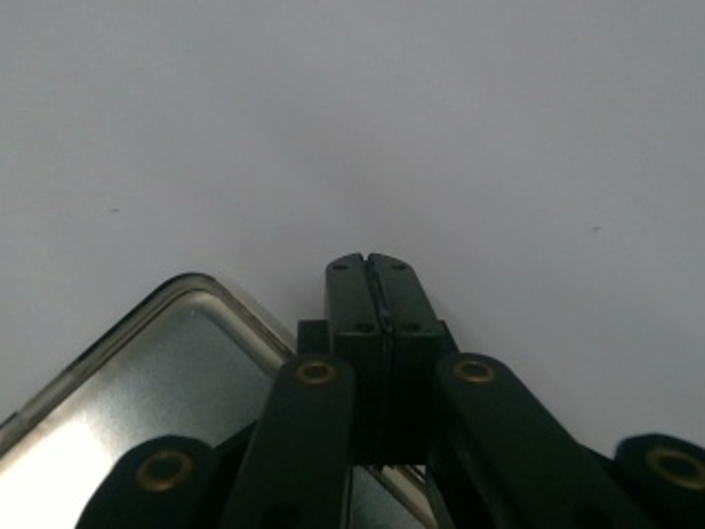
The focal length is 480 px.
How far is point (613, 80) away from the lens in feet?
0.50

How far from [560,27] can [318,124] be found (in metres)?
0.09

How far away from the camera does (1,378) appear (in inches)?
3.79

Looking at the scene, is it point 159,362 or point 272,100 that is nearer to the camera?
point 159,362

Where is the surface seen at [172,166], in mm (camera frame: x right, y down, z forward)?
(-46, -25, 119)

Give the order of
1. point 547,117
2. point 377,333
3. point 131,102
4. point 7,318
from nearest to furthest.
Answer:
1. point 377,333
2. point 7,318
3. point 131,102
4. point 547,117

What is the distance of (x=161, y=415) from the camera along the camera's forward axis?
10.0cm

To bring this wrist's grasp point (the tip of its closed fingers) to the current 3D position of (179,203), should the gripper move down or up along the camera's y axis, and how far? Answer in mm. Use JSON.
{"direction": "up", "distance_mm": 21}

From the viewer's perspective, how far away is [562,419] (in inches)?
4.53

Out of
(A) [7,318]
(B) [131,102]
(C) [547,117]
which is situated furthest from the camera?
(C) [547,117]

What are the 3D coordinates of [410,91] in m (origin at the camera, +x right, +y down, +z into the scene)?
(0.017, -0.050, 0.139)

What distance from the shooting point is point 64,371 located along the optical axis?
0.10 meters

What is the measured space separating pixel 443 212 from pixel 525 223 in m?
0.02

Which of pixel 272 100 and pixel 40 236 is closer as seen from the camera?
pixel 40 236

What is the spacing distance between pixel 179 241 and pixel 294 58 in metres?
0.06

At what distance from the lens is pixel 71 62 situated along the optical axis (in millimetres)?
123

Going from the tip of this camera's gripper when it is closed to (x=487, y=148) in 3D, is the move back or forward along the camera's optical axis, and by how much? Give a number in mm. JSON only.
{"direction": "forward", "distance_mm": 24}

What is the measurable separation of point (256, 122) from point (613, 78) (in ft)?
0.37

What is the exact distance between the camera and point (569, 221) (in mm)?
133

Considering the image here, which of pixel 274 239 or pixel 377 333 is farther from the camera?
pixel 274 239

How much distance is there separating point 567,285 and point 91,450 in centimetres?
11.8

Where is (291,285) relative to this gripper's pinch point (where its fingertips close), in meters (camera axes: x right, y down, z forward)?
(-0.016, -0.001, 0.001)

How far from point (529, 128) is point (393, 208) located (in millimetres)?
50

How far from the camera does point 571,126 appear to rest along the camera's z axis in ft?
0.47

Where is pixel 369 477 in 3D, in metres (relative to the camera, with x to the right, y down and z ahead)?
(0.003, 0.039, 0.087)

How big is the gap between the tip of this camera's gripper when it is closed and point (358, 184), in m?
0.03

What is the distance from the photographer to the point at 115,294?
0.11 metres
